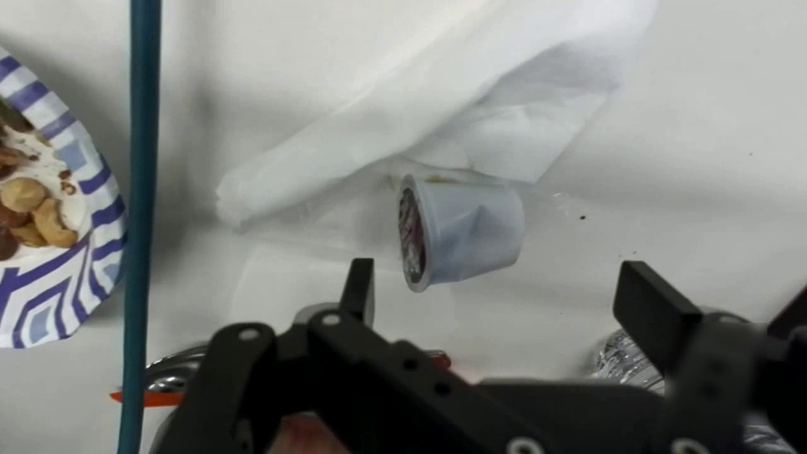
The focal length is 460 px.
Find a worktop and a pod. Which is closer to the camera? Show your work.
Worktop: at (712, 120), depth ≈ 20.9 cm
Pod: at (470, 230), depth ≈ 18.2 cm
Comparison: 18.2 < 20.9
Closer to the camera: pod
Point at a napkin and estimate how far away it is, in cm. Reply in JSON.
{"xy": [397, 125], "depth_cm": 16.3}
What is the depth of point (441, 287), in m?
0.253
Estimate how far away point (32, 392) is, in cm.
27.2
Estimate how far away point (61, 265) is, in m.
0.205
